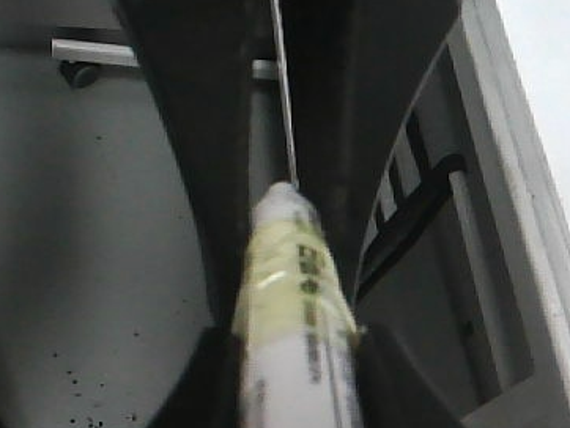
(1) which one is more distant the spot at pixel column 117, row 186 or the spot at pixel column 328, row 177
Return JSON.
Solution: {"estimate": "spot at pixel column 117, row 186"}
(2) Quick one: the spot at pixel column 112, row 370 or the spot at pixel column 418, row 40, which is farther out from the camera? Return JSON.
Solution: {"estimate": "spot at pixel column 112, row 370"}
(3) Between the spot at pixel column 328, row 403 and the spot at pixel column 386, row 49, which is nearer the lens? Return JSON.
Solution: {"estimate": "spot at pixel column 328, row 403"}
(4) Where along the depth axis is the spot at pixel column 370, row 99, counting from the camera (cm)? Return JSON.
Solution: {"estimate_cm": 13.5}
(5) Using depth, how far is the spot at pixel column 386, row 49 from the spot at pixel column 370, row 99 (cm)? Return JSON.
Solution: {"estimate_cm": 0.9}
